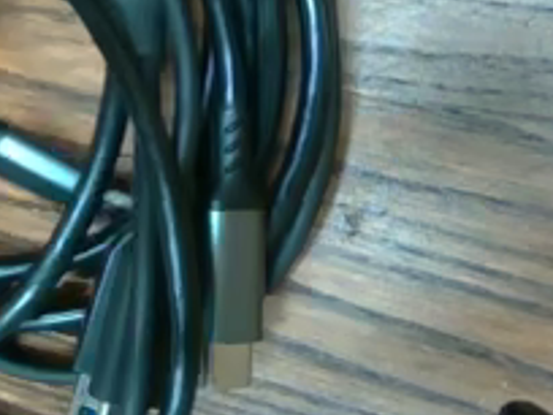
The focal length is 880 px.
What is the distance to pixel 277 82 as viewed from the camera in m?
0.14

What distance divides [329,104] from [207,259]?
32 millimetres

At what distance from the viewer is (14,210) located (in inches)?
6.55

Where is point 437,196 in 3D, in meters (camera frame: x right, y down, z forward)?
(0.026, -0.002, 0.150)

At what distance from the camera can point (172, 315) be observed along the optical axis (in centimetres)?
14.2

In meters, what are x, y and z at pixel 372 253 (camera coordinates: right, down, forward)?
(0.016, 0.007, 0.153)

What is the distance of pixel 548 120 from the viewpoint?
145mm

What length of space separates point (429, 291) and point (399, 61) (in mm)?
39

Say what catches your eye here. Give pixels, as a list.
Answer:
- cables [74, 101]

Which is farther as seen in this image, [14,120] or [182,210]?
[14,120]

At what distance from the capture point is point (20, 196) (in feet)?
0.54

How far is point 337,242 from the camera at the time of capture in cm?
15.4

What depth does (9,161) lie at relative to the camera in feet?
0.53

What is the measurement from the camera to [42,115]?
0.537ft

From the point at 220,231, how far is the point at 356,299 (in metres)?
0.03

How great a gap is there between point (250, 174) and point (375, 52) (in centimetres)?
3.0
